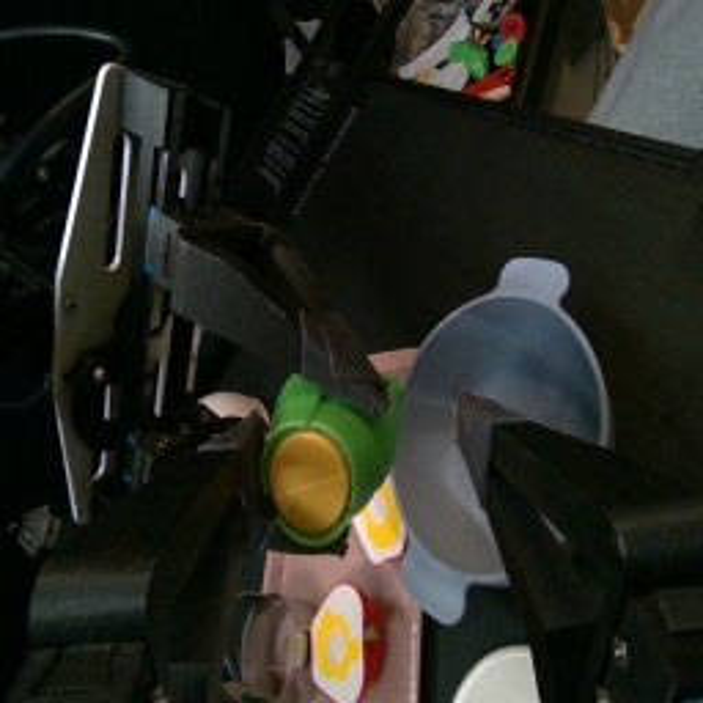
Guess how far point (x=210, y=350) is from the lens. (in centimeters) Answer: 54.7 centimeters
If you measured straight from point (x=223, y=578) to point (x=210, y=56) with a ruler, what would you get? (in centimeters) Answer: 64.4 centimeters
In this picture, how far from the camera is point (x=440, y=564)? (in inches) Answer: 8.4 inches
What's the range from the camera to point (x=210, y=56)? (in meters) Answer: 0.613 meters
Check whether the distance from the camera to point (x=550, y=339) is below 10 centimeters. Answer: no
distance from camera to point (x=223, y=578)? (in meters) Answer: 0.111 meters
